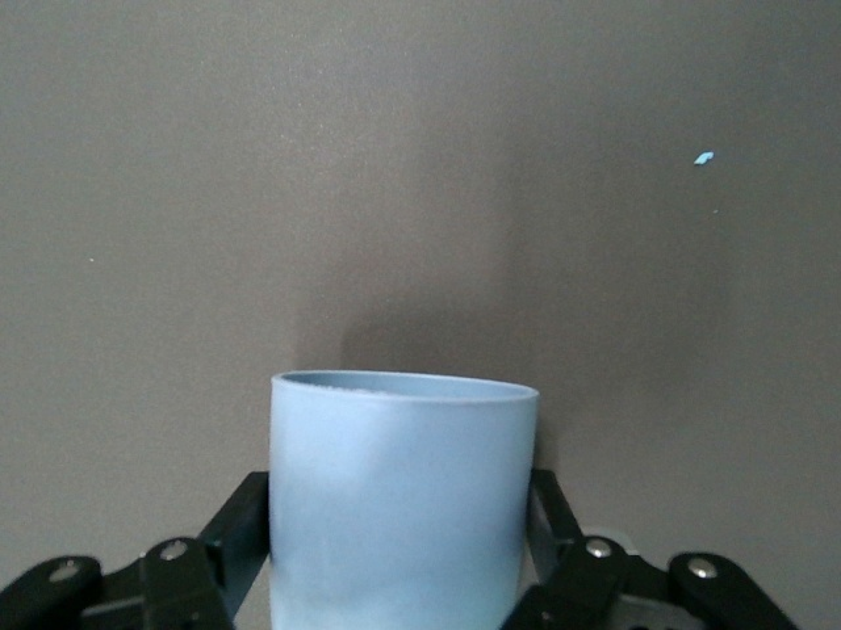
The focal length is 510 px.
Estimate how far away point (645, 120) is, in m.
0.190
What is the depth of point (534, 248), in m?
0.188
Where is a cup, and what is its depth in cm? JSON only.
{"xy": [398, 473], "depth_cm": 10.7}
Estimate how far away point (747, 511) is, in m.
0.176
